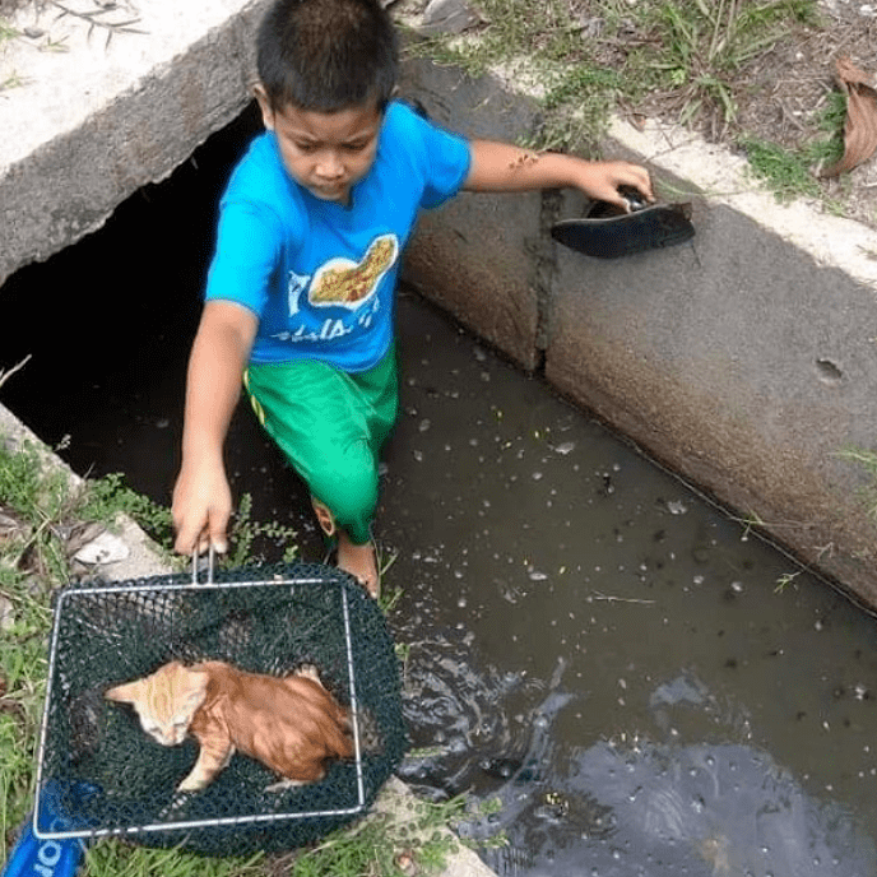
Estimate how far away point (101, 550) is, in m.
2.385
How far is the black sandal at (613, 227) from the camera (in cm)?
295.1
